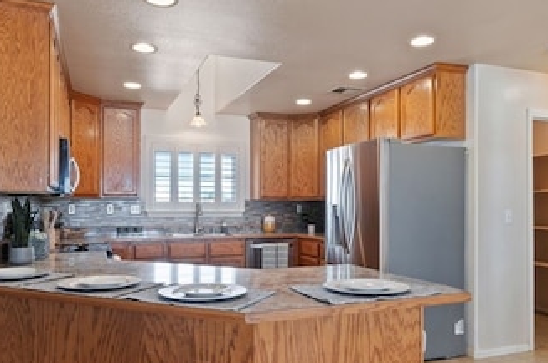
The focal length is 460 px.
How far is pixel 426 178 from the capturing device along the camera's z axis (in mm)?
3670

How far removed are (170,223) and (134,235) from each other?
0.47m

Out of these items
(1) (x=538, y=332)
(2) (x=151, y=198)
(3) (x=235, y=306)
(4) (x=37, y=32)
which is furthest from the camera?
(2) (x=151, y=198)

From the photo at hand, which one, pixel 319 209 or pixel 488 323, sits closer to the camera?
pixel 488 323

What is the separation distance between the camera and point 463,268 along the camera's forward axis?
374 cm

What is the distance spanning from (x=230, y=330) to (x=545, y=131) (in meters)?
4.95

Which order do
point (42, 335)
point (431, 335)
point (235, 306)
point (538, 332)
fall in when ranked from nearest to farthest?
point (235, 306)
point (42, 335)
point (431, 335)
point (538, 332)

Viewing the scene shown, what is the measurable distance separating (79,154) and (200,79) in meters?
1.54

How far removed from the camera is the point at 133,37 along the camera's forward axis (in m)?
3.00

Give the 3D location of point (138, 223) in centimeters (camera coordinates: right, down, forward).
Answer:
(-161, 51, 529)

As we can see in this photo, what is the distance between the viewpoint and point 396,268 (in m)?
3.56

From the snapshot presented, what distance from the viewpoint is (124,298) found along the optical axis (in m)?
1.67

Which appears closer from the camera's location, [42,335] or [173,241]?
[42,335]

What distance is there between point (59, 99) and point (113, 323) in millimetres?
1652

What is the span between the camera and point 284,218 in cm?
593

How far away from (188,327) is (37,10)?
1914 mm

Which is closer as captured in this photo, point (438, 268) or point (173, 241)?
point (438, 268)

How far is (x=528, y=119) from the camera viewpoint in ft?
12.7

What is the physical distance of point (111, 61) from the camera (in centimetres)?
350

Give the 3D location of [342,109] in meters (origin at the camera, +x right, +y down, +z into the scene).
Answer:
(0.73, -0.76, 5.03)

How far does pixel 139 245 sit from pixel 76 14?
254cm

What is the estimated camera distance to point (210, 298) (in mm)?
1632

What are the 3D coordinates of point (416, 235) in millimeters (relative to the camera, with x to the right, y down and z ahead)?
(1112, 434, 3613)
